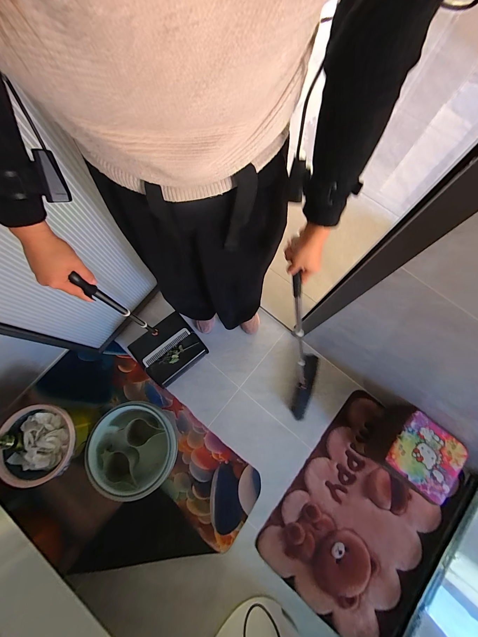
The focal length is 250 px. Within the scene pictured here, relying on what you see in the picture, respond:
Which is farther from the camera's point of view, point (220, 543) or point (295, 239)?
point (220, 543)

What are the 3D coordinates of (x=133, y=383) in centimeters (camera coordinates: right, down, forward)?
(-51.8, 31.9, 122.2)

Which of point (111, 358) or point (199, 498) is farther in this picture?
point (111, 358)

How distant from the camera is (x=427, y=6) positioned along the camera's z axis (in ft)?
0.79

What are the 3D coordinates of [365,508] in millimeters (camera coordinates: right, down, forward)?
(557, 838, 1097)

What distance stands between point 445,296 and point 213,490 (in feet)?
3.73

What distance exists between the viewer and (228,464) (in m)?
1.13

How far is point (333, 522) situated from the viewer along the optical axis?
3.548 feet

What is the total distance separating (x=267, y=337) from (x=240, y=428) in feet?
1.49

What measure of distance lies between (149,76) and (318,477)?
1361 mm

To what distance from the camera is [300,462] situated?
3.725ft

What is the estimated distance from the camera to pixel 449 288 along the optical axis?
45.9 centimetres

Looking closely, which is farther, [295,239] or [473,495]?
[473,495]

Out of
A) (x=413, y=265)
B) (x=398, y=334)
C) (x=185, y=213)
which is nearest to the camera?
(x=185, y=213)

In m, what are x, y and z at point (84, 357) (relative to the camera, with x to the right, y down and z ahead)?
(-0.746, 0.188, 1.203)

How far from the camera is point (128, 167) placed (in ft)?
1.07

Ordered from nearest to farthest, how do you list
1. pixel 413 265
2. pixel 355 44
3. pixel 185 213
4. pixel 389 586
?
1. pixel 355 44
2. pixel 185 213
3. pixel 413 265
4. pixel 389 586

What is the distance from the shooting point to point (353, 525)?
1.08 meters

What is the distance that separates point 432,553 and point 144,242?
1.62 metres

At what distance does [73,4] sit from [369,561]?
162.5cm

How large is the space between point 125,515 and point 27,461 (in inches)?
22.56

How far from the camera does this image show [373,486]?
1128 mm

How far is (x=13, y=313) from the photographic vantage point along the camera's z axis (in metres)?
0.73
